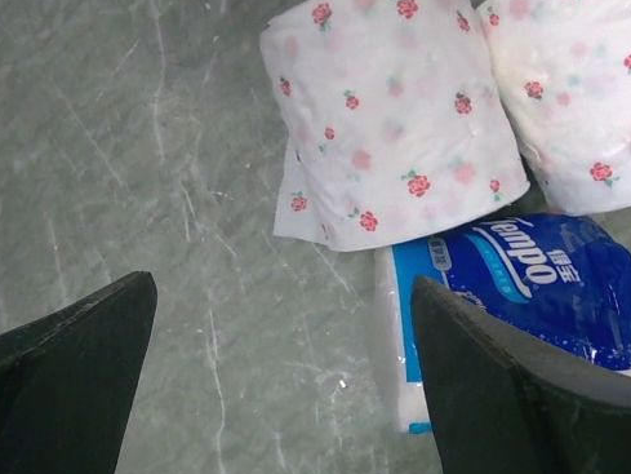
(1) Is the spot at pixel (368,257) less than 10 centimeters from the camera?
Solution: Nope
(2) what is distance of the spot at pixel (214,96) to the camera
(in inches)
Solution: Around 12.9 inches
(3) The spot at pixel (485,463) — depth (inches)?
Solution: Around 3.5 inches
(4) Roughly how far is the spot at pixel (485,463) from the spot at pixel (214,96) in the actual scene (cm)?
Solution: Around 28.8 centimeters
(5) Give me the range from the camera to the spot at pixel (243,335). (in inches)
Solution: Around 13.7 inches
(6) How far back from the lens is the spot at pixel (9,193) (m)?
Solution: Around 0.350 meters
